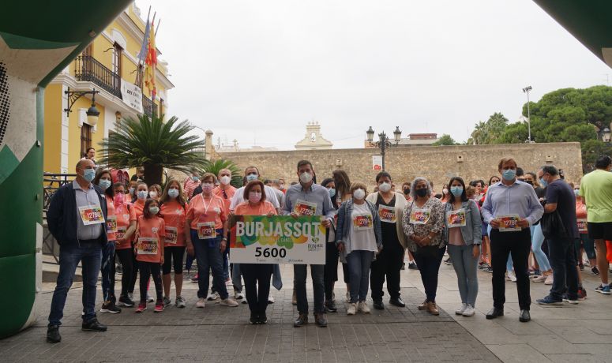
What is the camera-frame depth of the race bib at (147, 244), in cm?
656.6
